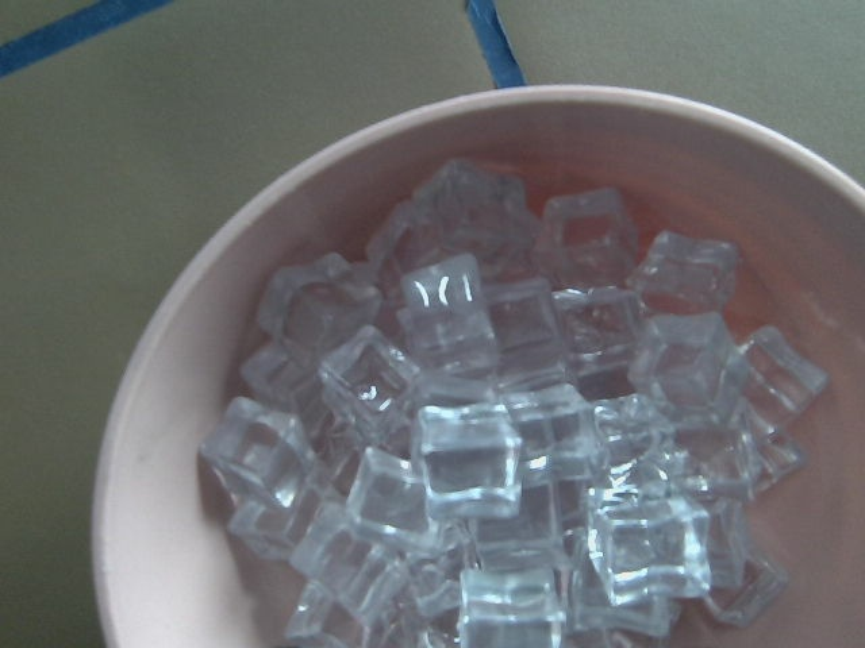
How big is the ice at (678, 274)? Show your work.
Actual size ≈ 2.7 cm
Endpoints: (638, 267), (734, 285)
Apparent size = sqrt((734 - 638)^2 + (285 - 267)^2) = 98 px
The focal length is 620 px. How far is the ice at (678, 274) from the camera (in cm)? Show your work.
Depth = focal length * actual size / apparent size = 620 * 2.7 / 98 = 17.1 cm
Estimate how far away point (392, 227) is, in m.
0.173
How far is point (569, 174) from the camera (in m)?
0.167
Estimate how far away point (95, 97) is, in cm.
22.3
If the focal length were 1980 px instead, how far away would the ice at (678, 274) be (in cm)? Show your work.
Depth = focal length * actual size / apparent size = 1980 * 2.7 / 98 = 54.6 cm
